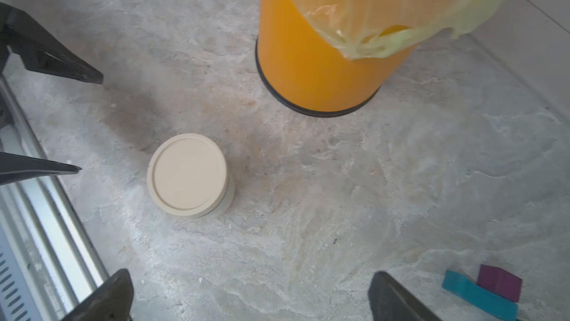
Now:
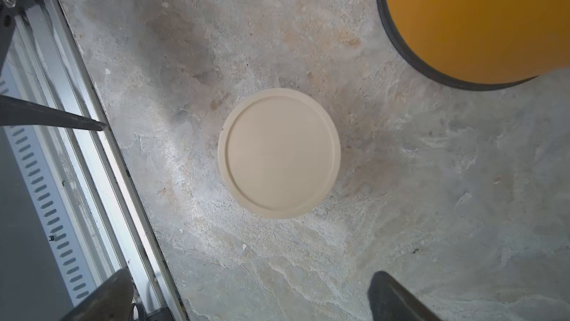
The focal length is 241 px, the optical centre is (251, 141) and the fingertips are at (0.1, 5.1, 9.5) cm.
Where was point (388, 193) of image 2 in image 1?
[302, 201]
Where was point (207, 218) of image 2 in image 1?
[165, 263]
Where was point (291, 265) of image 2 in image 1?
[243, 284]
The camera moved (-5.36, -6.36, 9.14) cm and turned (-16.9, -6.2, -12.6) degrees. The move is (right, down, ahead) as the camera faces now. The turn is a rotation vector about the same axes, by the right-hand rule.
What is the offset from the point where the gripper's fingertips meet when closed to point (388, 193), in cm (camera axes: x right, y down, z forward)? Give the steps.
In image 1: (302, 201)
Lens distortion: small
Without the rotation = (302, 201) rotated by (16.9, 6.2, 12.6) degrees = (321, 142)
Disparity in x = 321 - 388 = -67 px
Pixels from centre = 321 - 251 = 70 px
Depth = (focal length · move right - pixels from centre · move ahead) / disparity = (241 · (-5.36) - 70 · 9.14) / (-67) = (-1291.76 - 639.8) / (-67) = -1931.56 / (-67) = 28.8 cm
Right of the camera ≈ 16.3 cm
Down from the camera ≈ 5.8 cm
From the fingertips = (right, down, depth) - fingertips = (16.3, 5.8, 28.8) - (0.1, 5.1, 9.5) = (16.2, 0.7, 19.3) cm
Would closing now pinch that exact spot? no
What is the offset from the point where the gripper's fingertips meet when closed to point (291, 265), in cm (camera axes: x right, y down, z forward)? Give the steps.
In image 1: (243, 284)
Lens distortion: small
Without the rotation = (243, 284) rotated by (16.9, 6.2, 12.6) degrees = (248, 199)
Disparity in y = 199 - 265 = -66 px
Pixels from centre = 199 - 141 = 58 px
Depth = (focal length · move down - pixels from centre · move ahead) / disparity = (241 · (-6.36) - 58 · 9.14) / (-66) = (-1532.76 - 530.12) / (-66) = -2062.88 / (-66) = 31.3 cm
Right of the camera ≈ 5.2 cm
Down from the camera ≈ 14.9 cm
From the fingertips = (right, down, depth) - fingertips = (5.2, 14.9, 31.3) - (0.1, 5.1, 9.5) = (5.1, 9.8, 21.8) cm
Would closing now pinch that exact spot? no
